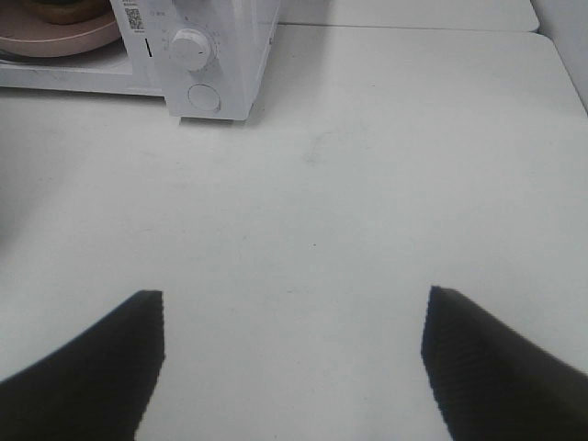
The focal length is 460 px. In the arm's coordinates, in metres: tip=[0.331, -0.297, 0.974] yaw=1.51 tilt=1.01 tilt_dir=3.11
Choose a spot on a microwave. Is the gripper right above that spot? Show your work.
Microwave: pixel (220, 55)
Going straight down, the gripper lands: below the image
Offset right in the image ≈ -0.073 m
Offset up in the image ≈ 0.347 m
Image right, in the arm's axes = (cos(yaw), sin(yaw)) = (cos(1.51), sin(1.51)) = (0.061, 0.998)
Image up, in the arm's axes = (-sin(yaw), cos(yaw)) = (-0.998, 0.061)
Move = offset right · image right + offset up · image up = -0.073 · (0.061, 0.998) + 0.347 · (-0.998, 0.061) = (-0.351, -0.052) m
New position = tip + move = (0.331, -0.297) + (-0.351, -0.052) = (-0.020, -0.349) m
Distance to move = √((-0.351)² + (-0.052)²) = 0.355 m
Lined up (within 0.02 m)? 0.355 ≥ 0.02, so no
